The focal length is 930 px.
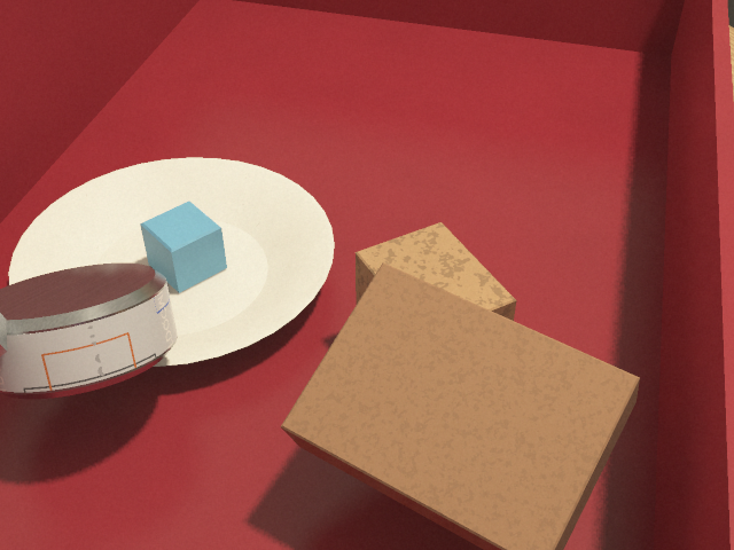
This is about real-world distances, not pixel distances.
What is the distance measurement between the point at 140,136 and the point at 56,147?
0.054 meters

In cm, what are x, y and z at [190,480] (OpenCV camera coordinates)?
(-7.9, 9.2, 41.7)

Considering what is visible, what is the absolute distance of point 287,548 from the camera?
1.283 ft

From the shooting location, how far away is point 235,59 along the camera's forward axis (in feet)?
2.294

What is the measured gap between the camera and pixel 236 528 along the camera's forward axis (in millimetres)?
398

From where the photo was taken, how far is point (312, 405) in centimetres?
36.4

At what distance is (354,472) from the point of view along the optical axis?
362 mm

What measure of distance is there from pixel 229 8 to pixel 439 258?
1.354 feet

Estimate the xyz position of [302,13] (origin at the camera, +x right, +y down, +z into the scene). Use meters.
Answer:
(-0.053, -0.213, 0.755)

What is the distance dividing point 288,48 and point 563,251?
29.6 centimetres

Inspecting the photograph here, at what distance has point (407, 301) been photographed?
375 millimetres

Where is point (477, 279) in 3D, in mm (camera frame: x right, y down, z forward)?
(51, 2, 427)

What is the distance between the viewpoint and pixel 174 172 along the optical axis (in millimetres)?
561

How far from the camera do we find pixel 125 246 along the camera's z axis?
1.742 ft

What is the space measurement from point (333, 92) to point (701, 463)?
42.1cm

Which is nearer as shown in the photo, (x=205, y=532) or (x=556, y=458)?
(x=556, y=458)

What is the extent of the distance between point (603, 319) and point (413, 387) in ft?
0.569

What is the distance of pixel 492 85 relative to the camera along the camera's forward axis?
67.1 centimetres

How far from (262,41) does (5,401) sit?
1.222 ft
